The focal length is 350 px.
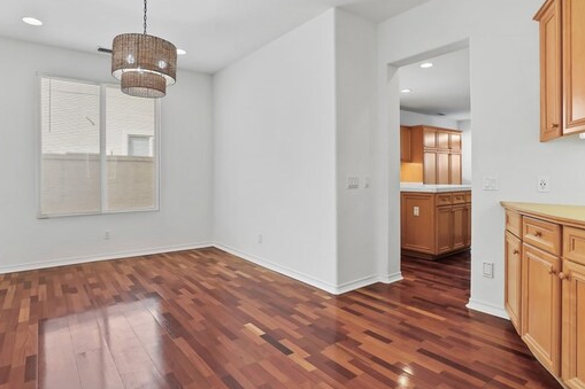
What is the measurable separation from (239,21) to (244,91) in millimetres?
1329

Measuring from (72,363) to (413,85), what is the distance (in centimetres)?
633

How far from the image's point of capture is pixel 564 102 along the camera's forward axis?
231 cm

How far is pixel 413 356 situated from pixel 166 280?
9.22 feet

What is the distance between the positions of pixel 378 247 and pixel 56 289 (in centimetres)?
354

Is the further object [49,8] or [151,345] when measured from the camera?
[49,8]

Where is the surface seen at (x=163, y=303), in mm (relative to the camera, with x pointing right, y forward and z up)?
(-1224, 3324, -1027)

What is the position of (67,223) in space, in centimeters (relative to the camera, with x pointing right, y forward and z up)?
(-312, 474, -39)

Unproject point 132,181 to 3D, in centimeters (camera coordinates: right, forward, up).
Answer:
(-242, 519, 20)

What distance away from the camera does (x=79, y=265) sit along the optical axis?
15.4 ft

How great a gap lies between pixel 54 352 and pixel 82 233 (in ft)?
9.36

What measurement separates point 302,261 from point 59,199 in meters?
3.39

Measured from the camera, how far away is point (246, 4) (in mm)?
3455

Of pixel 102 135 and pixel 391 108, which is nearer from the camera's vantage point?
pixel 391 108

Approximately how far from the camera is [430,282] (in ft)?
13.2

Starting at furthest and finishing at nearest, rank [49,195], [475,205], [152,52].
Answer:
1. [49,195]
2. [475,205]
3. [152,52]

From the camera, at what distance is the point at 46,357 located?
2.33 metres

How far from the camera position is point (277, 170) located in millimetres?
4500

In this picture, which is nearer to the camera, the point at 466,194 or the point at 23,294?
the point at 23,294

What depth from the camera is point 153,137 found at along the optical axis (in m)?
5.34

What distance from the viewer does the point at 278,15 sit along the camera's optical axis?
3727 millimetres

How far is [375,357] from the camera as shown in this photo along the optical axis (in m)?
2.37

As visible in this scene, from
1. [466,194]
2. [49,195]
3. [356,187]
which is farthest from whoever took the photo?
[466,194]
